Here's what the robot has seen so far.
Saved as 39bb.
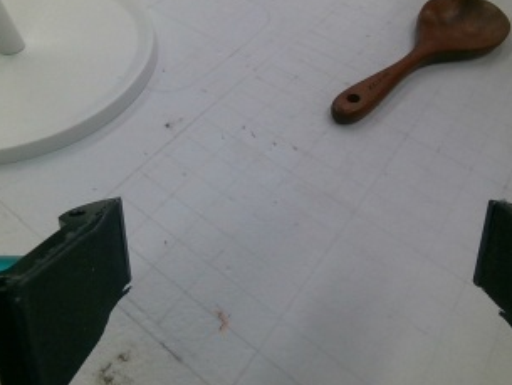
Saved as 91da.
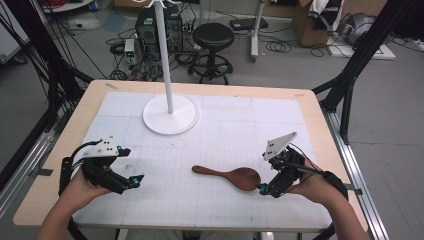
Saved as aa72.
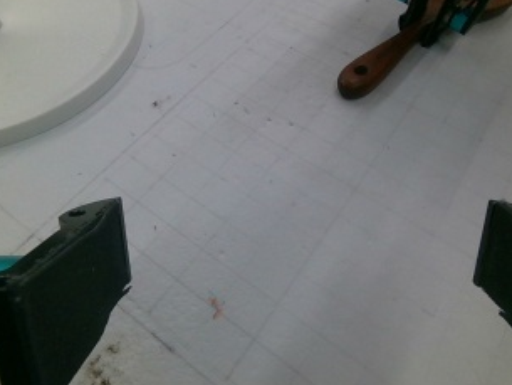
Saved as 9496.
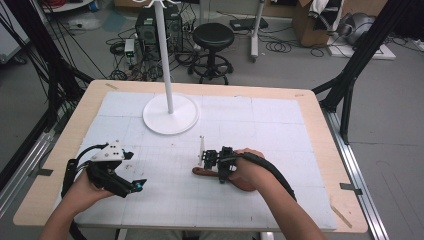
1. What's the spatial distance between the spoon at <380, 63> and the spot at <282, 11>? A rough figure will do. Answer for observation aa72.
10 cm
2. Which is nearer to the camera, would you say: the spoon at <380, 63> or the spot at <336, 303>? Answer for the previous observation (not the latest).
the spot at <336, 303>
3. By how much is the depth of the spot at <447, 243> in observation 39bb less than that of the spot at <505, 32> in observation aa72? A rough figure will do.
7 cm
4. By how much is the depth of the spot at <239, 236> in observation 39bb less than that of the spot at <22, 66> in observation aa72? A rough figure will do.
3 cm
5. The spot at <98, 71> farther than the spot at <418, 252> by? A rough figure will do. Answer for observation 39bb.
6 cm
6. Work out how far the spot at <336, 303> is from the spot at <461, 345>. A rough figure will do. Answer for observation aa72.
6 cm
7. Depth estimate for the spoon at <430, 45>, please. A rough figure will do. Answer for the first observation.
29 cm
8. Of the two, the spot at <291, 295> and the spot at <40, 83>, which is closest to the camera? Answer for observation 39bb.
the spot at <291, 295>
